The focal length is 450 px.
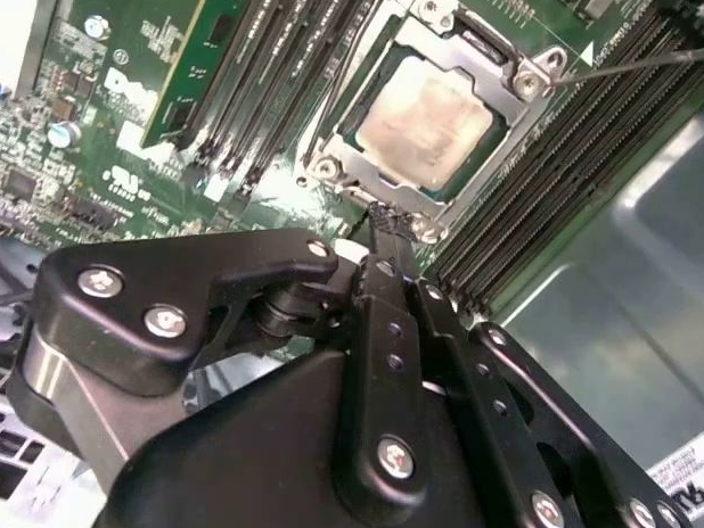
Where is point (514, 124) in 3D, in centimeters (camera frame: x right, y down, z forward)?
(6.3, -5.5, 17.6)

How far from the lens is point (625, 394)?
0.153 m

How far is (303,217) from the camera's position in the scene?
0.664 feet

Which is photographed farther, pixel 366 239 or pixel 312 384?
pixel 366 239

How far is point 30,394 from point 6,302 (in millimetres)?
162

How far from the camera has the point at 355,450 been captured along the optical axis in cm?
6.1

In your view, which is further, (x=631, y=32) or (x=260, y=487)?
(x=631, y=32)

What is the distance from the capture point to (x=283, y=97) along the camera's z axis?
174 mm

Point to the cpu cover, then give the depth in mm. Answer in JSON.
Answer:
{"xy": [354, 101], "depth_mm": 174}

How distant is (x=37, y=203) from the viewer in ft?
0.646

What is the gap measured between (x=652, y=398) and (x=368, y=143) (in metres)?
0.132

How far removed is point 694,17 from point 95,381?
0.210m

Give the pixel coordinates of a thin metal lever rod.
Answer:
[637, 64]

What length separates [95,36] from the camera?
162mm

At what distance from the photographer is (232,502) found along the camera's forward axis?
54mm

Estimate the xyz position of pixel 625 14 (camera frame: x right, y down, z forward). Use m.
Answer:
(0.099, -0.091, 0.162)

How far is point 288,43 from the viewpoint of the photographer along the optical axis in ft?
0.539

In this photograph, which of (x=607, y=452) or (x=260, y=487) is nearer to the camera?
(x=260, y=487)

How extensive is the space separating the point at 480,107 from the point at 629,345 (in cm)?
10.3
